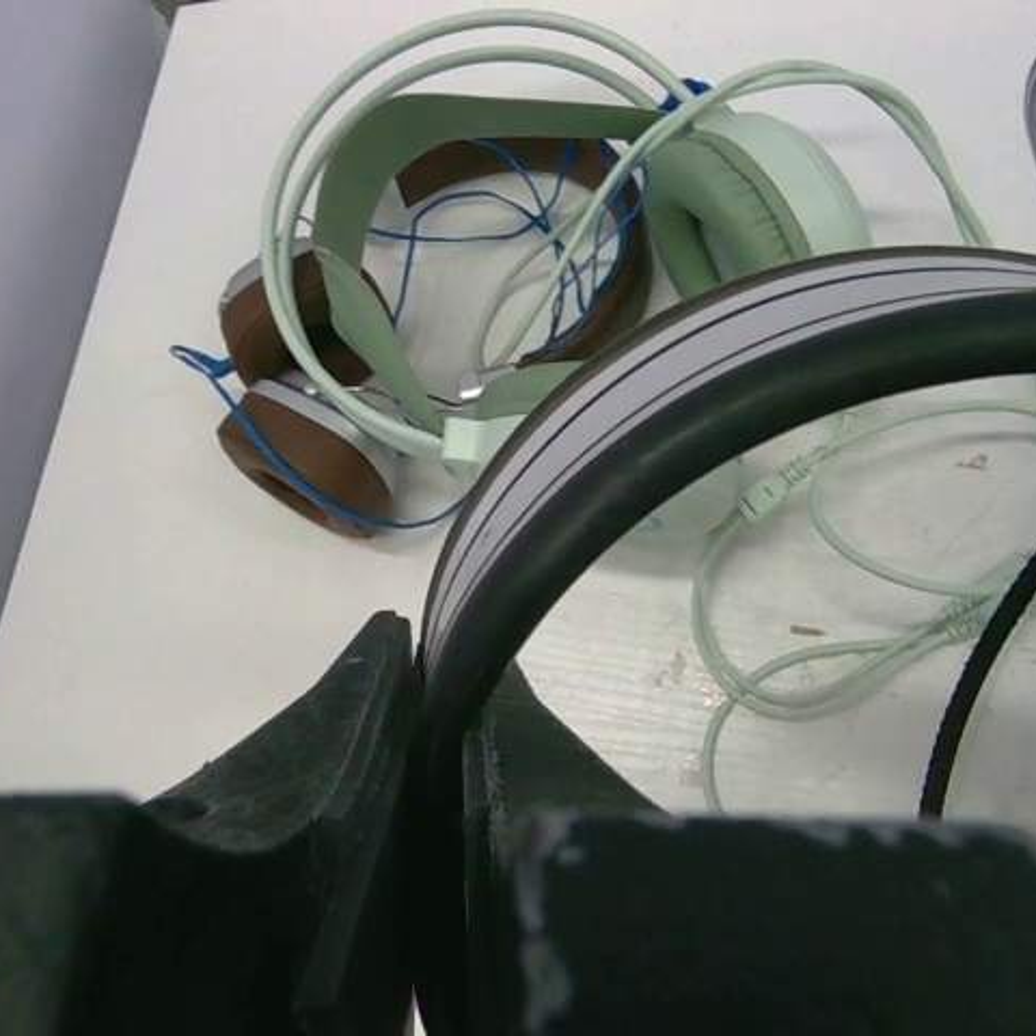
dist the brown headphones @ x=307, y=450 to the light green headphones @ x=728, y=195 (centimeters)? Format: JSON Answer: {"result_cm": 18.3}
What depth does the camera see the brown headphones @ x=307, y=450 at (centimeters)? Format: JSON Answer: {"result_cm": 37.4}
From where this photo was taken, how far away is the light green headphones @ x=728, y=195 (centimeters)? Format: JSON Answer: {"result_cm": 31.6}
